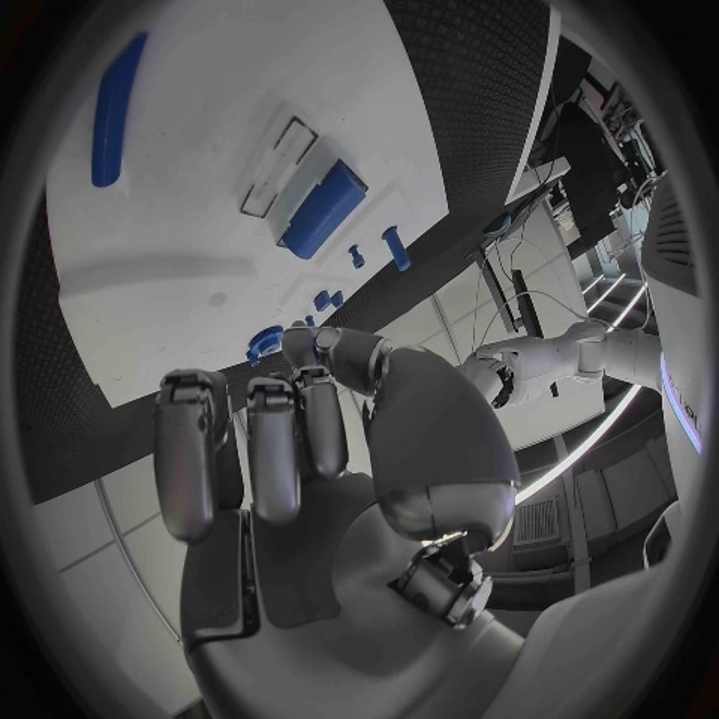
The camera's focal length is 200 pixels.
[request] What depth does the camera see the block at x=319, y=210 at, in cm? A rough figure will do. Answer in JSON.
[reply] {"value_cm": 11}
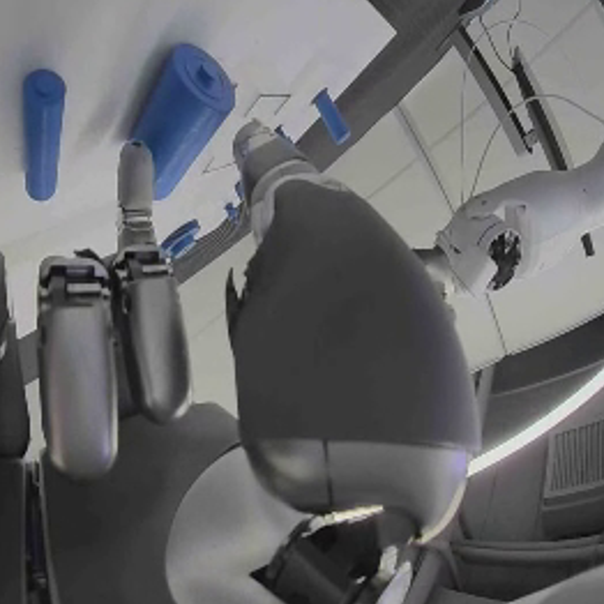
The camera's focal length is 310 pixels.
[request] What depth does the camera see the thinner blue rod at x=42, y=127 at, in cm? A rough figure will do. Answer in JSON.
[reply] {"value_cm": 7}
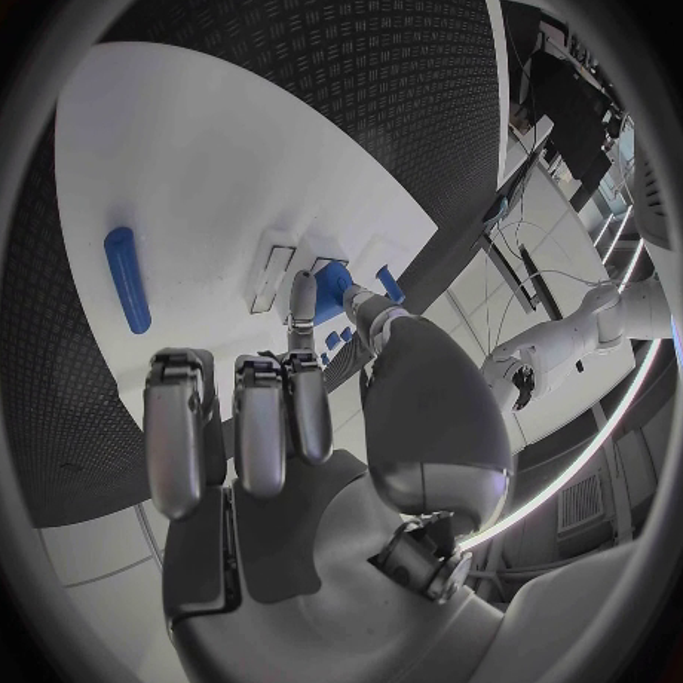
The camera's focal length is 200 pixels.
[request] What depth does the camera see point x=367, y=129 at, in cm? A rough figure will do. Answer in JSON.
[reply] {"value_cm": 10}
